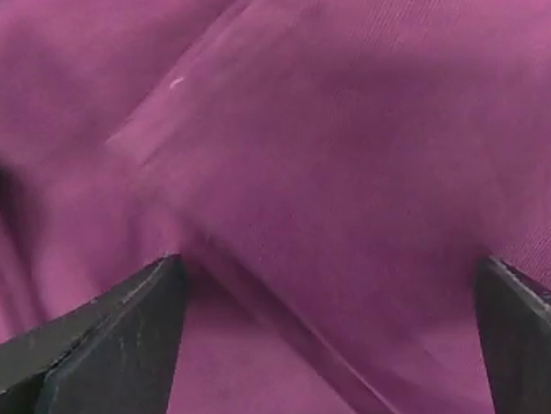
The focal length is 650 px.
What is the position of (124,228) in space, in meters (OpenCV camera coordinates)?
(-0.034, 0.005, 0.152)

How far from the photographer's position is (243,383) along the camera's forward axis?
0.166m

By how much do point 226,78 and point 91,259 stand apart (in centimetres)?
5.4

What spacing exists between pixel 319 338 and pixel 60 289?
0.062m

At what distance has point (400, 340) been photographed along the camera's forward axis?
155mm

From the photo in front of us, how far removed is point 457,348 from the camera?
157 millimetres

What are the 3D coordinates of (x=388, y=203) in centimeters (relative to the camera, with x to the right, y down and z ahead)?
(2.6, -0.1, 14.5)

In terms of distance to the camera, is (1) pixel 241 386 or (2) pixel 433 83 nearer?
(2) pixel 433 83

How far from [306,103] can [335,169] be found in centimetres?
1.6

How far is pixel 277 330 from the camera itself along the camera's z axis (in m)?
0.159

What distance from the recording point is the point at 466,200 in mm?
143

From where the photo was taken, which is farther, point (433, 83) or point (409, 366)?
point (409, 366)

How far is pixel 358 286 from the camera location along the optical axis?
15.1 centimetres

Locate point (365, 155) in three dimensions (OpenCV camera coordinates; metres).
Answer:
(0.020, -0.011, 0.142)

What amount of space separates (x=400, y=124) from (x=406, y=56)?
1.5 cm

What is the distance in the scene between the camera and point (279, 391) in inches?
6.54

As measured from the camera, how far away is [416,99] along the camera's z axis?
13.6 cm

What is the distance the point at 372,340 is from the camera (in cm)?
15.5

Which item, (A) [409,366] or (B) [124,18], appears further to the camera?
(A) [409,366]

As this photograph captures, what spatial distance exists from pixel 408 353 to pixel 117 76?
0.303 ft
